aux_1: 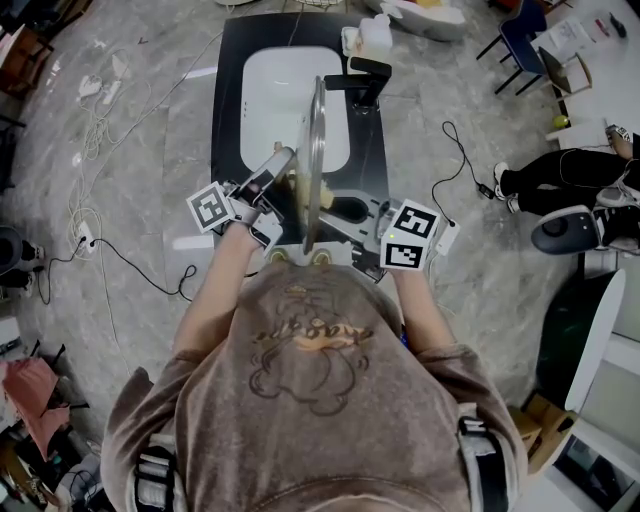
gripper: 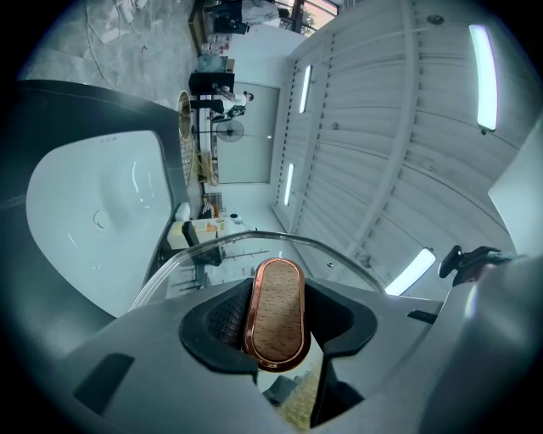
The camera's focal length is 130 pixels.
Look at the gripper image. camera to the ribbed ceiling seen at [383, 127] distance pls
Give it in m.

around 1.33 meters

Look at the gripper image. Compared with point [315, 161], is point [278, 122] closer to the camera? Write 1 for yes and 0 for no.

0

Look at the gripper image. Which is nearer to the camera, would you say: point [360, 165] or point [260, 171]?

point [360, 165]

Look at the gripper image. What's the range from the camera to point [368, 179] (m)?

around 1.75 meters

